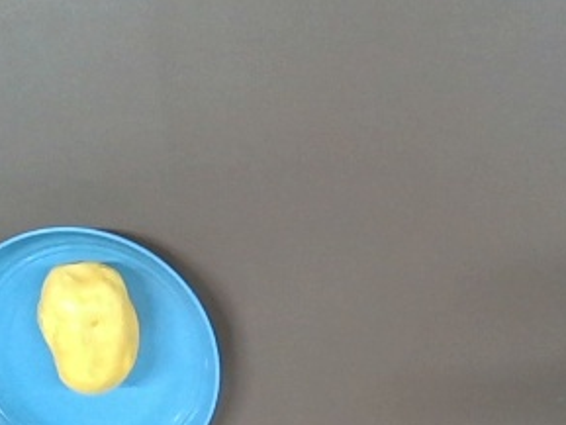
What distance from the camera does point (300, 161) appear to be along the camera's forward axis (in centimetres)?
52.1

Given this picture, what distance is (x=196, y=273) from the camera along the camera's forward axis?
53.7cm

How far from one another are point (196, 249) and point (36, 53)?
0.165 metres

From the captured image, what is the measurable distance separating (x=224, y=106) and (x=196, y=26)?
53 millimetres

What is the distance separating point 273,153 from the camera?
0.522m

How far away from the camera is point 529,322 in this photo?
1.727ft

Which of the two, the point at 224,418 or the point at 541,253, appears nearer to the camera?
the point at 541,253

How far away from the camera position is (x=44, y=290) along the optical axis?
507mm

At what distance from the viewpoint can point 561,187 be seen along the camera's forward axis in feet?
1.677

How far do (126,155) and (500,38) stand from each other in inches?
10.19

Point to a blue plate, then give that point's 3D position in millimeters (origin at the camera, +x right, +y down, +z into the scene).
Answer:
(163, 410), at (-88, 146, 549)

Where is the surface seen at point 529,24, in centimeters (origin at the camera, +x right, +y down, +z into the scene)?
(15.8, -11.9, 49.8)

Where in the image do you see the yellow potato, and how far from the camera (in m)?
(89,330), 0.493 m

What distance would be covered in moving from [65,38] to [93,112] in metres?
0.049

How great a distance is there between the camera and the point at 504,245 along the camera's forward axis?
0.520 meters

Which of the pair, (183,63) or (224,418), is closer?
(183,63)

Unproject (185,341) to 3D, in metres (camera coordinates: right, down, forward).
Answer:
(-0.070, 0.093, 0.537)

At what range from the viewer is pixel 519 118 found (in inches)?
19.96
